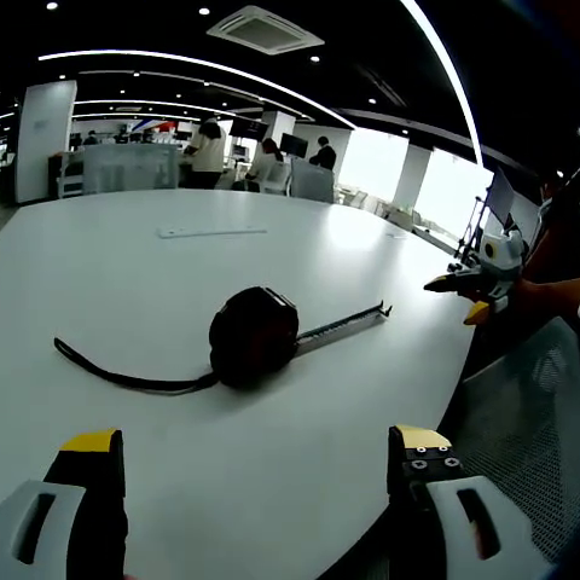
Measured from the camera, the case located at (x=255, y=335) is 21.2 centimetres away.
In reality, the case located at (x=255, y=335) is 8.5 centimetres wide.
